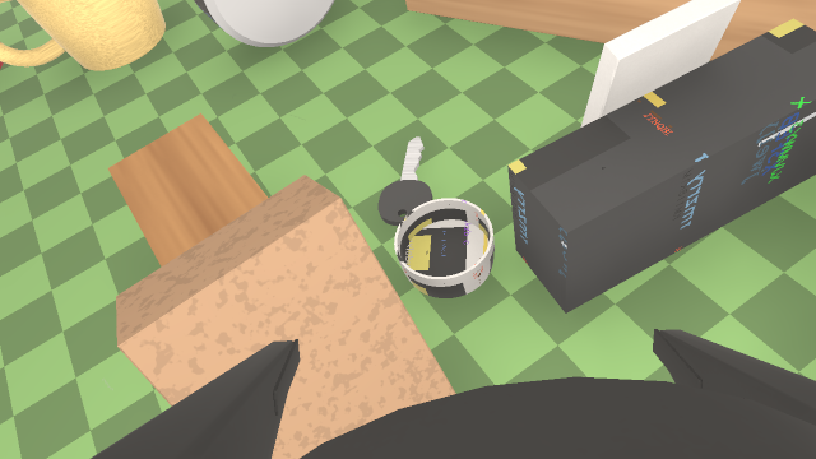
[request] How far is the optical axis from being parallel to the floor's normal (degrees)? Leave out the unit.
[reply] 38
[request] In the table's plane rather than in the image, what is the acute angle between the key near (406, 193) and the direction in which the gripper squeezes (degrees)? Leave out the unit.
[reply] 80
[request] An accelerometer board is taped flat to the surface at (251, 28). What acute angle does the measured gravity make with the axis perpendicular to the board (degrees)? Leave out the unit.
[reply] 90
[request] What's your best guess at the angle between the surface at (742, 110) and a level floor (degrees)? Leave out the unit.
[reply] 0
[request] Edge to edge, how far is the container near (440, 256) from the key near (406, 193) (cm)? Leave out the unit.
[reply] 0.5
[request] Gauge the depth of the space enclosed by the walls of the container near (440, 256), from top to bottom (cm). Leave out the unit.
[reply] 1.2
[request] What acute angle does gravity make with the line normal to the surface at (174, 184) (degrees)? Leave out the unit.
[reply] 0
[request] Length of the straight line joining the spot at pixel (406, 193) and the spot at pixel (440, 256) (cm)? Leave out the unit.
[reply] 3.9
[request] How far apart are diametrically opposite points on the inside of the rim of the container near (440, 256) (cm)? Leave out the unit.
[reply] 3.6
